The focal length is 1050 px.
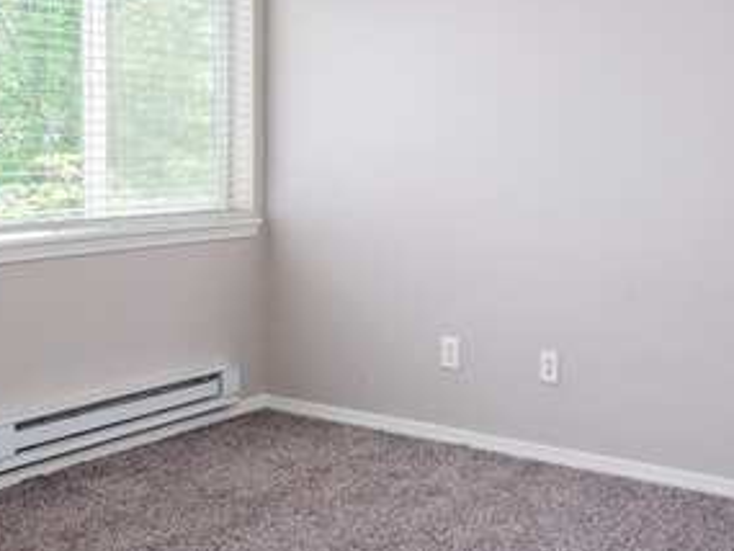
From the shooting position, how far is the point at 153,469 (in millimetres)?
3718

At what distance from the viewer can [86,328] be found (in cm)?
378

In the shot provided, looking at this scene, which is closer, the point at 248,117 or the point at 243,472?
the point at 243,472

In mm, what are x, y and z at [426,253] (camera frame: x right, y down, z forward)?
(229, -90, 4163)

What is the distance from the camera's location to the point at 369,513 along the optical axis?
11.0ft

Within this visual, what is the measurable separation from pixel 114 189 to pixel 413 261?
1.20 metres

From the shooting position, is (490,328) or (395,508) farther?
(490,328)

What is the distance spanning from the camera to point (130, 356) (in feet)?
13.1

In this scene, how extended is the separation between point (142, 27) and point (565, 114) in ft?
5.31

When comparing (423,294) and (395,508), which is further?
(423,294)

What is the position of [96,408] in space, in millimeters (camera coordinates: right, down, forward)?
(-977, 475, 3810)

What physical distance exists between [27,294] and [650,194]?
2145 millimetres

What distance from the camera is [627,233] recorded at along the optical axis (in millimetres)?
3689

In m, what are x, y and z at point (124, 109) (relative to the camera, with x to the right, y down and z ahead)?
(-0.92, -0.63, 3.90)

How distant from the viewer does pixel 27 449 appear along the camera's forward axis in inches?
140

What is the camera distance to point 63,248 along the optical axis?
11.9 feet

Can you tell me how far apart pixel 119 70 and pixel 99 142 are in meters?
0.29

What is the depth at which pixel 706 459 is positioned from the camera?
3.63 metres

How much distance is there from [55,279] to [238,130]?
1178 millimetres

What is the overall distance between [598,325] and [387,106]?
3.90ft

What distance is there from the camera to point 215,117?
4376mm
